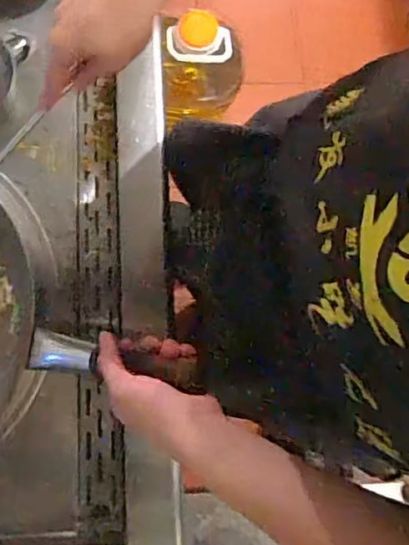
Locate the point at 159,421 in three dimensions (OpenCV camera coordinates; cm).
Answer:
(-4.4, 12.4, 54.4)

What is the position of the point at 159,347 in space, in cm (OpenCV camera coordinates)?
(-4.9, 6.8, 59.3)

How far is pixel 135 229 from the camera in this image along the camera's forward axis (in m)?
0.82

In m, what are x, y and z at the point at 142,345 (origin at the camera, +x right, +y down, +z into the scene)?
(-0.066, 0.068, 0.600)

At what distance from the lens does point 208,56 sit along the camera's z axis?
1158mm

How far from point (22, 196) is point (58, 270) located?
4.77 inches

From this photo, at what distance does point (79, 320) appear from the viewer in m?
0.80

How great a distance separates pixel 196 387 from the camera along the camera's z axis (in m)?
0.56

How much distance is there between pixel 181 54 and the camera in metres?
1.16

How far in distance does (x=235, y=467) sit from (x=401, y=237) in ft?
0.87

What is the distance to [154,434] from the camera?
549 millimetres

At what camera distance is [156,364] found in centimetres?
58.0

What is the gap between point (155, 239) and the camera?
2.714ft

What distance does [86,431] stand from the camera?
0.82m
